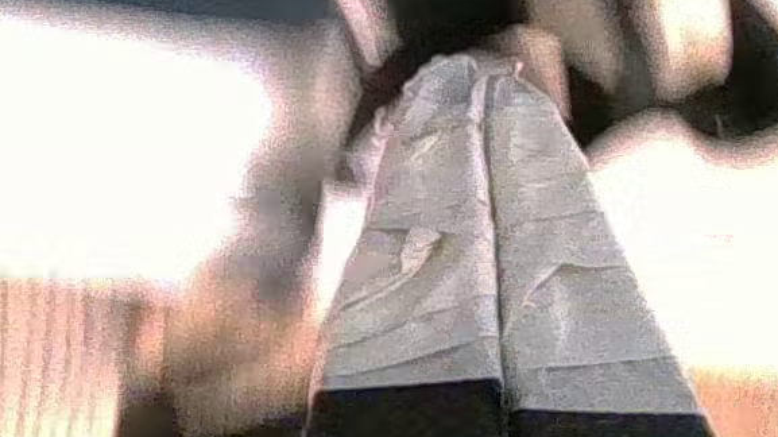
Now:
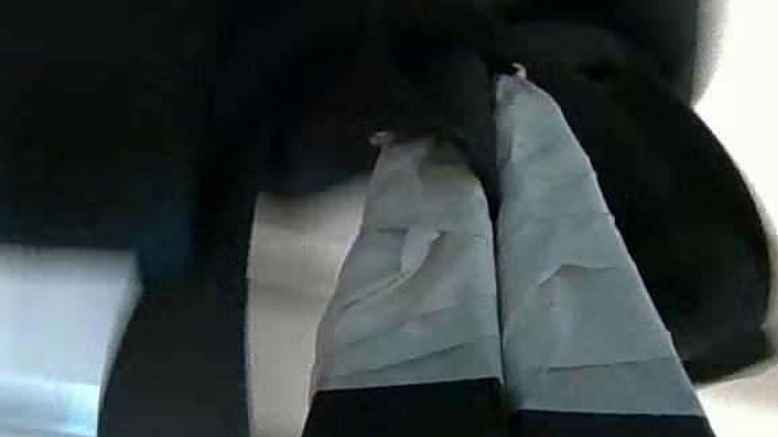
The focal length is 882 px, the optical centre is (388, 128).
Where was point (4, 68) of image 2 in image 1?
out of view
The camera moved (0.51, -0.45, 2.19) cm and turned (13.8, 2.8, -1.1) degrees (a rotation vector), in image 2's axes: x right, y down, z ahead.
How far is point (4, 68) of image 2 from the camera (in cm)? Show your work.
Match in image 1: out of view, so can't triangulate
Estimated depth ≈ 17.0 cm
